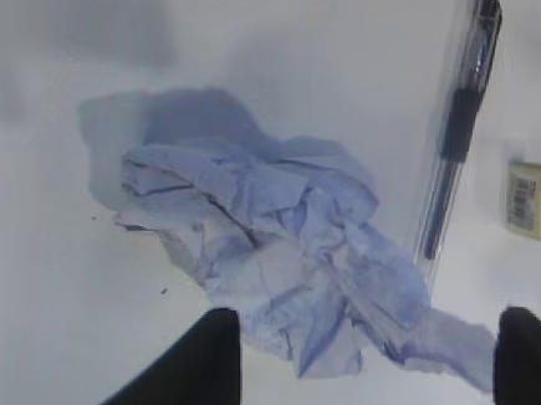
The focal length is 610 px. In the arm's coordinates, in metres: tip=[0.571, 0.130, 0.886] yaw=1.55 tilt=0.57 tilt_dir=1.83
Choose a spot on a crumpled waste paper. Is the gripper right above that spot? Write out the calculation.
Crumpled waste paper: at (272, 235)
Where the gripper would land: (232, 245)
Error right in the image ≈ 0.011 m
Error up in the image ≈ 0.003 m
Image right, in the arm's axes = (cos(yaw), sin(yaw)) = (cos(1.55), sin(1.55)) = (0.021, 1.000)
Image up, in the arm's axes = (-sin(yaw), cos(yaw)) = (-1.000, 0.021)
Move = error right * image right + error up * image up = 0.011 * (0.021, 1.000) + 0.003 * (-1.000, 0.021) = (-0.003, 0.011) m
Goal = tip + move = (0.571, 0.130) + (-0.003, 0.011) = (0.568, 0.141) m
Length of the move = sqrt((-0.003)^2 + 0.011^2) = 0.011 m
Lined up (within 0.02 m)? 0.011 < 0.02, so yes
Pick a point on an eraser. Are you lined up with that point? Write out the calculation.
Eraser: at (531, 199)
Where the gripper would land: (232, 245)
Error right in the image ≈ 0.139 m
Error up in the image ≈ -0.004 m
Image right, in the arm's axes = (cos(yaw), sin(yaw)) = (cos(1.55), sin(1.55)) = (0.021, 1.000)
Image up, in the arm's axes = (-sin(yaw), cos(yaw)) = (-1.000, 0.021)
Move = error right * image right + error up * image up = 0.139 * (0.021, 1.000) + (-0.004) * (-1.000, 0.021) = (0.007, 0.139) m
Goal = tip + move = (0.571, 0.130) + (0.007, 0.139) = (0.578, 0.269) m
Length of the move = sqrt(0.007^2 + 0.139^2) = 0.139 m
Lined up (within 0.02 m)? 0.139 >= 0.02, so no
